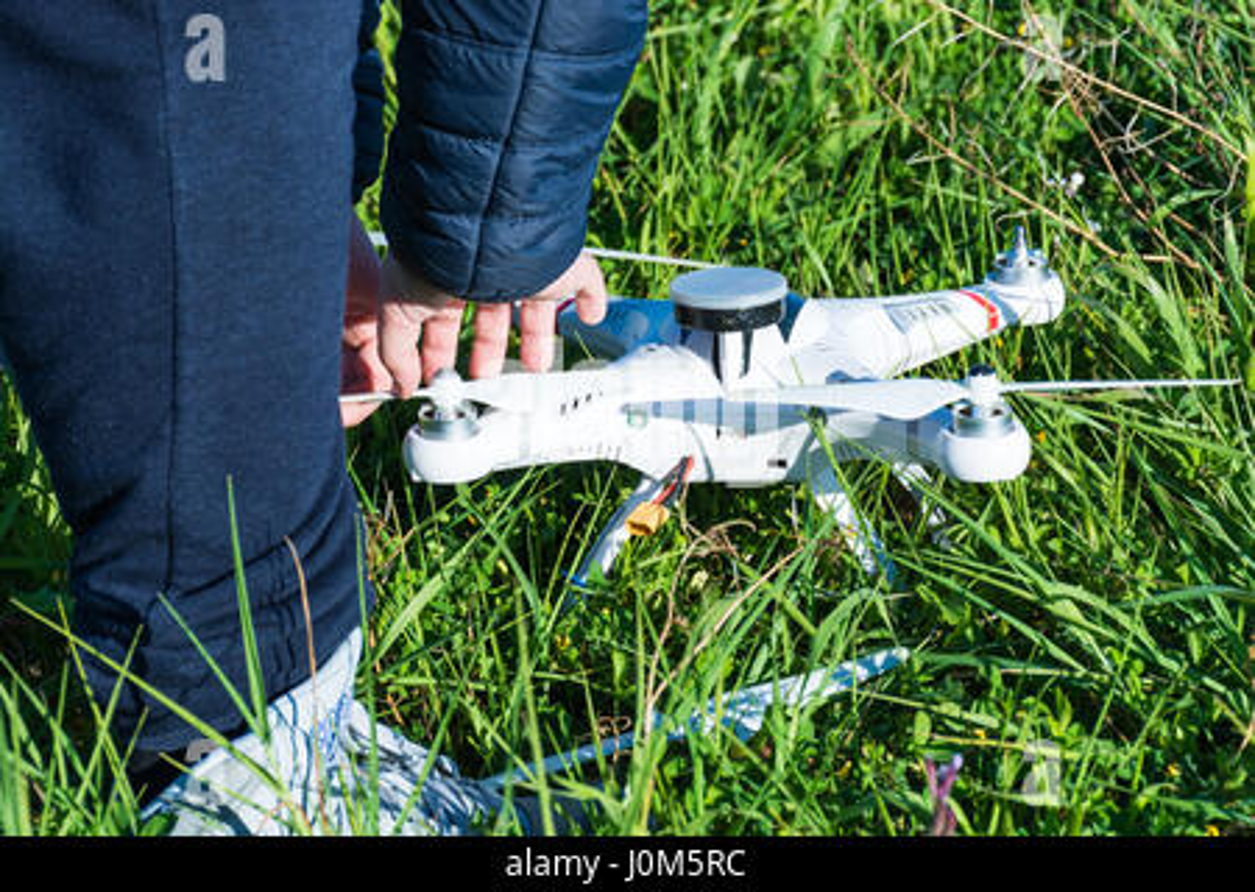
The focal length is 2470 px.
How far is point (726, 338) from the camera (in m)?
1.288
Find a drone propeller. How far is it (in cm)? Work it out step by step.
Location: (941, 394)
Edge pixels: (740, 400), (1236, 383)
Size in the image = √((1236 − 740)² + (400 − 383)²) = 496 px
Real size ≈ 24.7 cm
Distance from the camera = focal length × real size ÷ size in the image = 2470 × 24.7 ÷ 496 = 123.0 cm
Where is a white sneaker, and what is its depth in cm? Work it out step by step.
Location: (324, 773)
Edge pixels: (149, 804), (522, 815)
Size in the image = √((522 − 149)² + (815 − 804)²) = 373 px
Real size ≈ 17.1 cm
Distance from the camera = focal length × real size ÷ size in the image = 2470 × 17.1 ÷ 373 = 113.2 cm
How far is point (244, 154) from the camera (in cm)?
104.5
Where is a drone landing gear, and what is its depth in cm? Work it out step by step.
Location: (628, 525)
Edge pixels: (564, 609), (690, 458)
Size in the image = √((690 − 564)² + (609 − 458)²) = 197 px
Real size ≈ 10.2 cm
Distance from the camera = focal length × real size ÷ size in the image = 2470 × 10.2 ÷ 197 = 127.9 cm
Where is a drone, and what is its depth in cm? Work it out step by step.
Location: (754, 422)
Edge pixels: (419, 480), (1231, 380)
Size in the image = √((1231 − 419)² + (480 − 380)²) = 818 px
Real size ≈ 42.6 cm
Distance from the camera = focal length × real size ÷ size in the image = 2470 × 42.6 ÷ 818 = 128.6 cm
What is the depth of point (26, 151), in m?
1.029
